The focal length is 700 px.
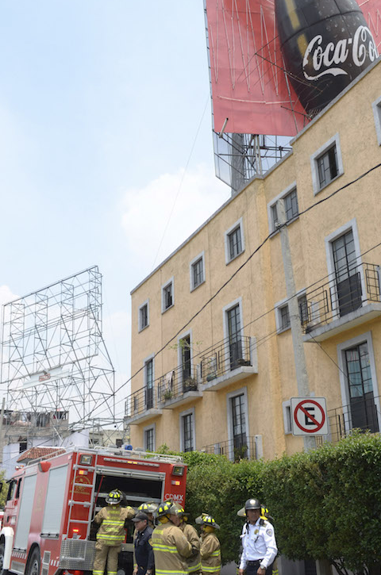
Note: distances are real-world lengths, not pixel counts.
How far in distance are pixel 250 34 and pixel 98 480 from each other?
22233mm

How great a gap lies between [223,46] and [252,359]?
1401 centimetres

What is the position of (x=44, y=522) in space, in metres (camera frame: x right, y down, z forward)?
(-2.98, 4.78, 14.47)

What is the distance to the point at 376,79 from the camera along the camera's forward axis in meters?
18.8

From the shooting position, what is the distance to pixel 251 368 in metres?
22.8

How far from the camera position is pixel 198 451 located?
23698mm

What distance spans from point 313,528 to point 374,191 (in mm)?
9855

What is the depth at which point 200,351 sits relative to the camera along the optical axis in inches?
1064

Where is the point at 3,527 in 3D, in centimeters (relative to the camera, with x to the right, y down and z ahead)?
(-479, 614, 1825)

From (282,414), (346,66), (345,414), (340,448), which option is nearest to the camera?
(340,448)

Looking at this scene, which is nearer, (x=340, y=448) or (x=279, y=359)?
(x=340, y=448)

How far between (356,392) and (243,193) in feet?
31.5

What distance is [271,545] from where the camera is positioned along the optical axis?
938 cm

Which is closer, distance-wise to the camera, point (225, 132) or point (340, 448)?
point (340, 448)

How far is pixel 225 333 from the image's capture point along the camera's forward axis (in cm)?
2539

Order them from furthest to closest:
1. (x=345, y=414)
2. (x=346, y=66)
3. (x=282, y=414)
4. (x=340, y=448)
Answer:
1. (x=346, y=66)
2. (x=282, y=414)
3. (x=345, y=414)
4. (x=340, y=448)

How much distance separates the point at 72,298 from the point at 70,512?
39111 mm

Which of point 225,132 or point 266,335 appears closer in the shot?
point 266,335

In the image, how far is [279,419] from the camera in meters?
21.7

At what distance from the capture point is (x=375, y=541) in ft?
34.0

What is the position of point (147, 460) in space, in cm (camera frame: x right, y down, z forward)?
(-89, 357, 1458)

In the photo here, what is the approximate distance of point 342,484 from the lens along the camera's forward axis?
1084cm

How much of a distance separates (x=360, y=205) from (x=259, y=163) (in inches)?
364
